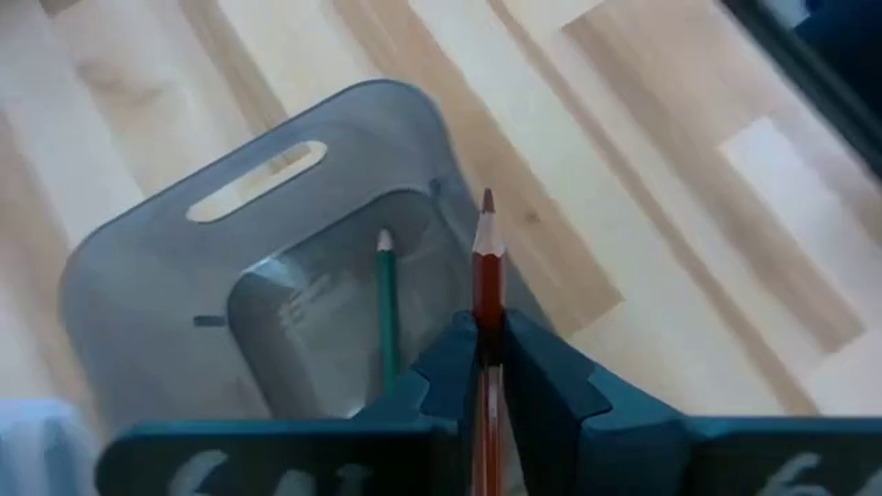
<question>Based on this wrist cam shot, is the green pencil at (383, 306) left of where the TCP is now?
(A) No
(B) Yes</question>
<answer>(B)</answer>
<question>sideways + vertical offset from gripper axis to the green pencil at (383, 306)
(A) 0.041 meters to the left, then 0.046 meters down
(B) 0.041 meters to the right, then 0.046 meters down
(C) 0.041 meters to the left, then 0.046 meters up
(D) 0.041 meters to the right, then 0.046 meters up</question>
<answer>(A)</answer>
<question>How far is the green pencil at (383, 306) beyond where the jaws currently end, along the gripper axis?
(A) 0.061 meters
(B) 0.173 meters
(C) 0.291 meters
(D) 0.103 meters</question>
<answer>(D)</answer>
